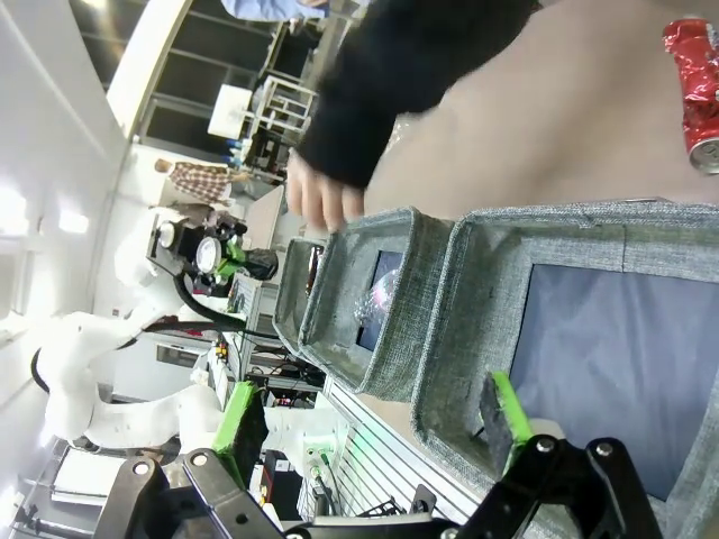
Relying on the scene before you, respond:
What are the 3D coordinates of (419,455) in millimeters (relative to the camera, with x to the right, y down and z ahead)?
(107, 320, 681)

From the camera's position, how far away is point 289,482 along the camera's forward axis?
1.845 metres

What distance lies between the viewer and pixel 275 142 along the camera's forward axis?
4785 millimetres

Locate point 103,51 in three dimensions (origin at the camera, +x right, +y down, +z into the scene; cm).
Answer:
(-349.6, -309.1, 415.7)

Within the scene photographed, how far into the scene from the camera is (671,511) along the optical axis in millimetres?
187

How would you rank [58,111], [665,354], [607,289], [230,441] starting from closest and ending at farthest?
[230,441] < [665,354] < [607,289] < [58,111]

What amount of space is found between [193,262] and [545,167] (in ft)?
1.834

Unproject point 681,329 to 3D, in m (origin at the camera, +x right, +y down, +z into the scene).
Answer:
(0.231, 0.037, 0.226)

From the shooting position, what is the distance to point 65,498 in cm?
228.3

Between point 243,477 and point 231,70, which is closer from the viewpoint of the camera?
point 243,477

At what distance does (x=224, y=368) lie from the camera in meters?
2.391

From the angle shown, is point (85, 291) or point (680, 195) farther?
point (85, 291)

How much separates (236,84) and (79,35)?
3267mm

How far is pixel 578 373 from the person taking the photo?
1.003 feet

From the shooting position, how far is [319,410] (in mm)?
1012

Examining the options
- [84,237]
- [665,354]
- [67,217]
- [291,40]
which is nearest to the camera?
[665,354]

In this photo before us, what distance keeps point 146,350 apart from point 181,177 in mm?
2219

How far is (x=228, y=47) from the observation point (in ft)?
17.014

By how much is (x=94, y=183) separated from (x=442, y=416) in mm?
5032

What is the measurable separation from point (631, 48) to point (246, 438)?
444 millimetres

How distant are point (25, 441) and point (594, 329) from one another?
4.092 metres

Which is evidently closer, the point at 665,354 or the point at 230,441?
the point at 230,441

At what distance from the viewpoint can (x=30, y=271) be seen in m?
2.652
